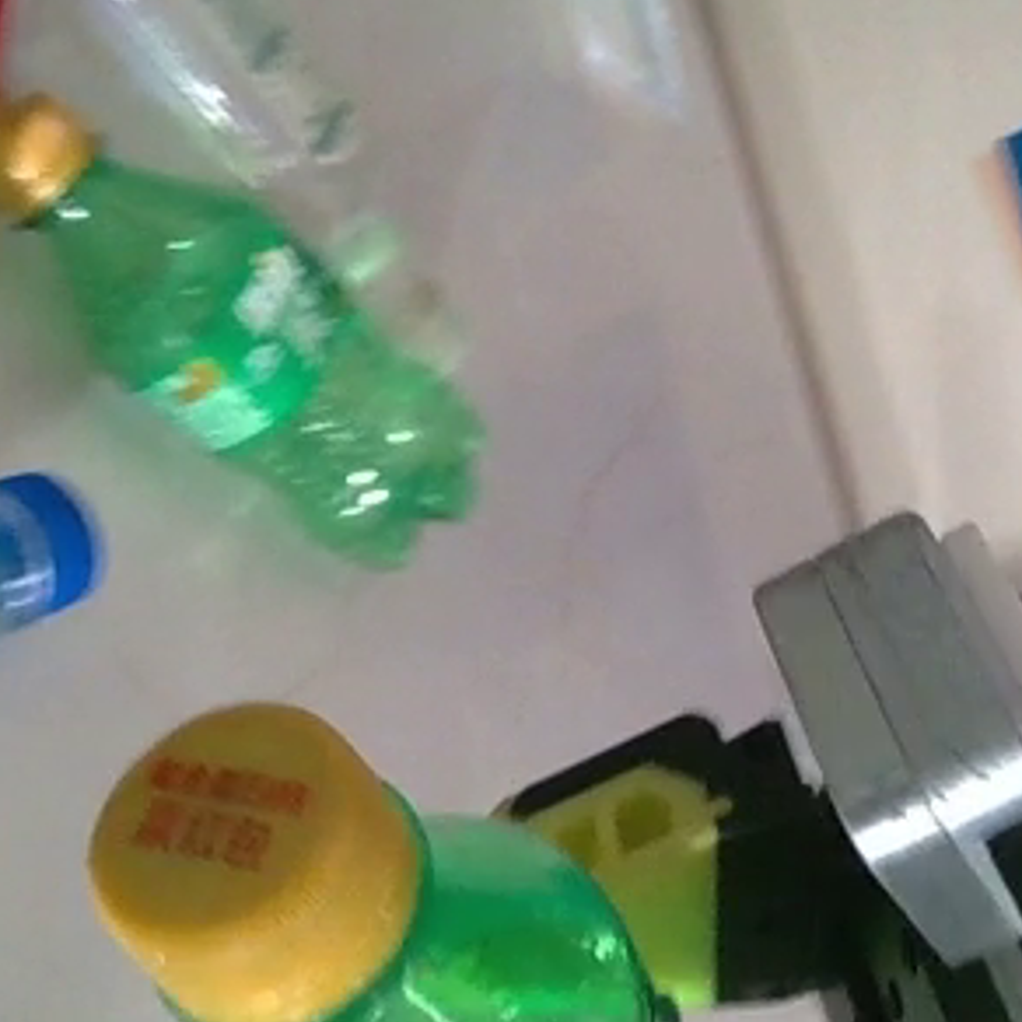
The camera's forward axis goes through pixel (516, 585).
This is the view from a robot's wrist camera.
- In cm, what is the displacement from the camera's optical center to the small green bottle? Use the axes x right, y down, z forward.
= [-6.4, -5.4, 35.7]
